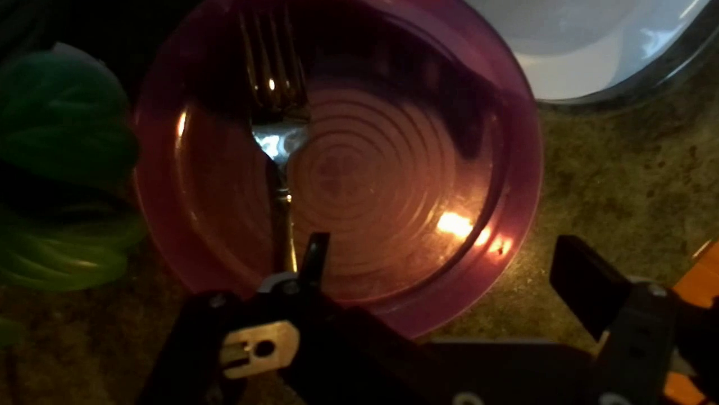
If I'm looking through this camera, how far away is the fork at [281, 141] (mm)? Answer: 187 mm.
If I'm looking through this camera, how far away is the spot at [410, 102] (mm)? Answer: 195 mm.
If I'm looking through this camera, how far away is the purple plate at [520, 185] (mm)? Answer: 201 mm.
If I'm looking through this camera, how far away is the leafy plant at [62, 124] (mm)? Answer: 101 mm.
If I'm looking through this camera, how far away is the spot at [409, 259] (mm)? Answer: 225 mm.
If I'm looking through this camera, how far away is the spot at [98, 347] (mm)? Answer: 245 mm.
